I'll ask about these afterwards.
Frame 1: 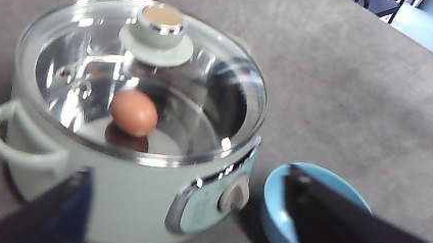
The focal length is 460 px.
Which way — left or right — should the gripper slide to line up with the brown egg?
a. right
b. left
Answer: b
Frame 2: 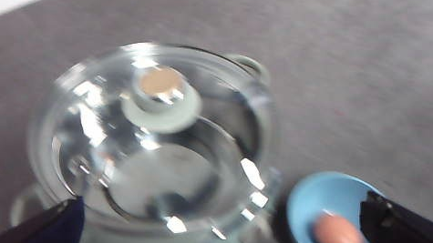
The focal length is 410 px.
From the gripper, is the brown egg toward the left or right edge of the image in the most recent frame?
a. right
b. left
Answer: a
